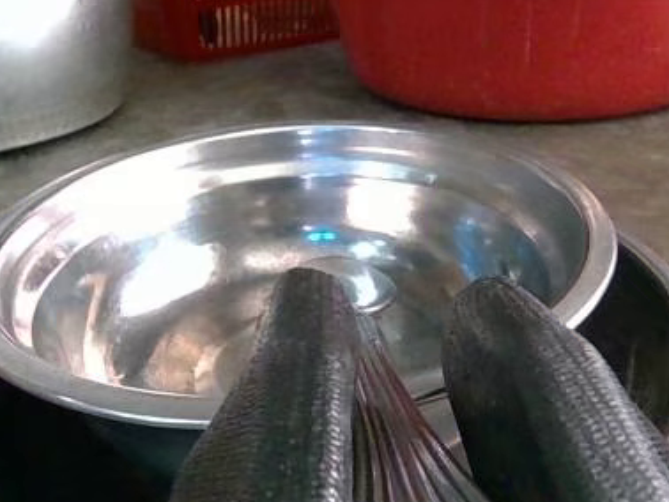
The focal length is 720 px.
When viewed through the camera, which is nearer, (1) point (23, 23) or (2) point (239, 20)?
(1) point (23, 23)

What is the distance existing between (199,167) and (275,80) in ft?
0.91

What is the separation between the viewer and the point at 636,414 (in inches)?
2.57

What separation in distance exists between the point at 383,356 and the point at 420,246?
12.3cm

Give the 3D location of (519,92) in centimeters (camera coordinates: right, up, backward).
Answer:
(9.1, 7.8, -35.0)

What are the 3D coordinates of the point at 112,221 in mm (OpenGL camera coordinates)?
(-60, 8, -196)

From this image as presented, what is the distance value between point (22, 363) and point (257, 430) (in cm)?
8.2

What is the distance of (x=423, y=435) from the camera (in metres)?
0.07

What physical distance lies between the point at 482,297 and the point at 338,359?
3.0 cm

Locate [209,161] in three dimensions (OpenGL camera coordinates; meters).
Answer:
(-0.037, 0.027, -0.214)

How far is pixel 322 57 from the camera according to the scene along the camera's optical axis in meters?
0.53

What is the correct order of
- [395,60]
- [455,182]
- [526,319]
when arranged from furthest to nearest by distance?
[395,60]
[455,182]
[526,319]

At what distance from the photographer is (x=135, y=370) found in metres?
0.18

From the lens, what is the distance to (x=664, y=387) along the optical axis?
0.443ft

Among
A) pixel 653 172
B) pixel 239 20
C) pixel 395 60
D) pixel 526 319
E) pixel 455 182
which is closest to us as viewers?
pixel 526 319

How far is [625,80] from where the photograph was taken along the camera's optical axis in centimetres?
34.5

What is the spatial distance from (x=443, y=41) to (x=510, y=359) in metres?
0.30

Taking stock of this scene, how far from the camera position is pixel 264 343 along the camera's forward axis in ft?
0.26

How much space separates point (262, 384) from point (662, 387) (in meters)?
0.10

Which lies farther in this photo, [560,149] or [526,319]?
[560,149]

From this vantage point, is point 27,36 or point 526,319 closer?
point 526,319

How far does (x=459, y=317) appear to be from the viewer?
3.82 inches

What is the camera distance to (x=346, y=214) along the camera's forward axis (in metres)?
0.21
